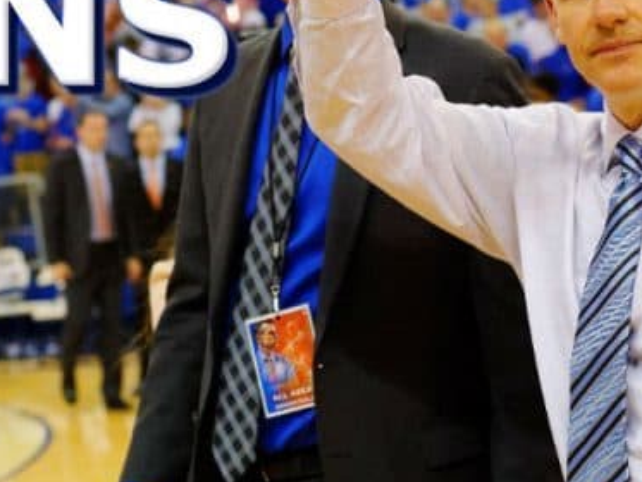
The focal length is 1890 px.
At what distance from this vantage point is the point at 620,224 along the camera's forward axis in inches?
88.2

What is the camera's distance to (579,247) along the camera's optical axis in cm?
233

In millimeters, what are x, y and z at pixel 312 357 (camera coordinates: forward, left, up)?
(2738, 12, -167)

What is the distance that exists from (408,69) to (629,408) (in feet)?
2.54

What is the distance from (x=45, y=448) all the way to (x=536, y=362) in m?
8.16

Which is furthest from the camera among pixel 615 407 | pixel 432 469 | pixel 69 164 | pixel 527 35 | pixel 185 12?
pixel 527 35

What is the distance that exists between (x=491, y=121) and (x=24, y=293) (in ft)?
43.6

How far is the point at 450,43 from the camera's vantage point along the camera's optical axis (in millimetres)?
2827

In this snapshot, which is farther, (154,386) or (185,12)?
(185,12)

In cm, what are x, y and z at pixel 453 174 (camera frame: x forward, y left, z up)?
(247, -17, 9)

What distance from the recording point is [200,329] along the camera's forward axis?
2978 millimetres

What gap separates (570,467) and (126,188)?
31.9 ft

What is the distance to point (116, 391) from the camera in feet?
38.6

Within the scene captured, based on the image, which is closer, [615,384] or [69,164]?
[615,384]

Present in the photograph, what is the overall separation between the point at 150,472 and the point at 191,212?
0.41 m

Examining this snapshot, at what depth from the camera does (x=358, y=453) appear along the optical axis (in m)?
2.67

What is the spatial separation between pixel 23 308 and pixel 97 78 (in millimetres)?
11086

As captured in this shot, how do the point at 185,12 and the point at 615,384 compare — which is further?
the point at 185,12

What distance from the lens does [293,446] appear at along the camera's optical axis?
2.77 m

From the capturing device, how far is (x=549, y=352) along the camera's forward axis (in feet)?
7.63

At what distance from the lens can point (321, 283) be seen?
2719 mm

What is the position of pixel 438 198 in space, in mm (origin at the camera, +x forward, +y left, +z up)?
(2465, -152, 55)

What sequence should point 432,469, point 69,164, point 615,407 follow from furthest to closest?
point 69,164
point 432,469
point 615,407
